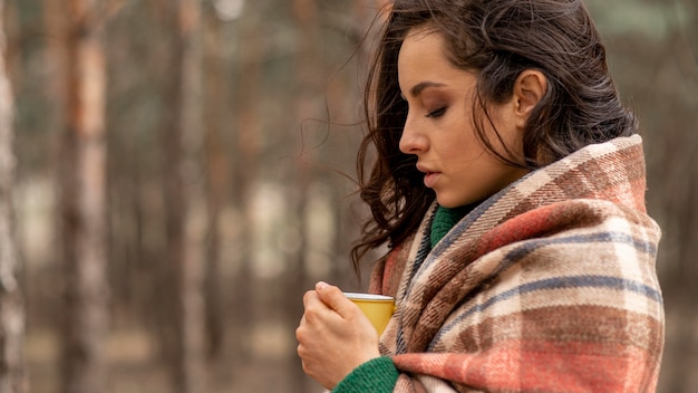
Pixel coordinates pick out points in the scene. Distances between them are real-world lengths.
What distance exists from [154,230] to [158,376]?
6.76m

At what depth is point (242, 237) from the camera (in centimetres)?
1952

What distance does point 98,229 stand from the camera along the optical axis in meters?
7.50

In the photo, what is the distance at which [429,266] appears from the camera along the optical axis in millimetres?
1631

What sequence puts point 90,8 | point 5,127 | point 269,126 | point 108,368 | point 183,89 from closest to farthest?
point 5,127 < point 90,8 < point 183,89 < point 108,368 < point 269,126

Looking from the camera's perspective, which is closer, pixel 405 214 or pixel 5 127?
pixel 405 214

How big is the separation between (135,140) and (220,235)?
3.91 meters

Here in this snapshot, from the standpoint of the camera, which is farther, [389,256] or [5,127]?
[5,127]

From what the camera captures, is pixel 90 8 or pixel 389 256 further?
pixel 90 8

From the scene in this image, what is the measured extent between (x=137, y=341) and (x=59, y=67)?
1058cm

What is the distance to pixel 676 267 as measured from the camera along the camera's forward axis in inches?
611

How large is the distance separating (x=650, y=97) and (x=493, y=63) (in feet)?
33.2

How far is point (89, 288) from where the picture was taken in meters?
7.42

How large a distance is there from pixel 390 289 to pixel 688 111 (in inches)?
391

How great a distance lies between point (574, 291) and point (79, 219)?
6.44 metres

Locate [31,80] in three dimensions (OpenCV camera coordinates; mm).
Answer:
(-6920, -2517, 19531)

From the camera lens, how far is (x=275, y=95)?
69.0ft

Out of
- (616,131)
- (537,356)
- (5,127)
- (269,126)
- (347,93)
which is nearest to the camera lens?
(537,356)

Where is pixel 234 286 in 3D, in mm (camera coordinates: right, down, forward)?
(-2954, 2320, 23141)

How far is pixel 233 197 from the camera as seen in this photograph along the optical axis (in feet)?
71.5

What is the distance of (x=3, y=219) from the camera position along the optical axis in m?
3.42

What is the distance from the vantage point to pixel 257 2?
53.4 feet

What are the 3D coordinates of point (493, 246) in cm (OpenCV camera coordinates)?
(25, 9, 157)
